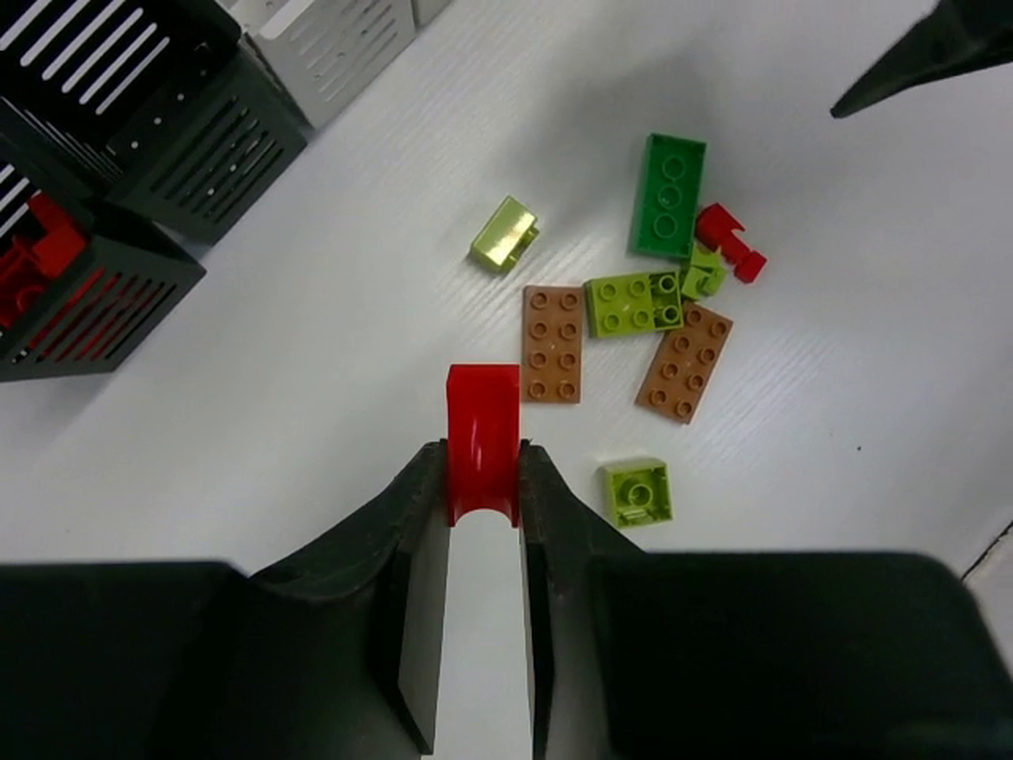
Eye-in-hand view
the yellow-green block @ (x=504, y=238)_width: 0.9 inches
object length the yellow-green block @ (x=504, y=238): 1.4 inches
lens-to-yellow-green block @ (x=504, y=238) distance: 12.2 inches
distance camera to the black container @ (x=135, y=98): 12.2 inches
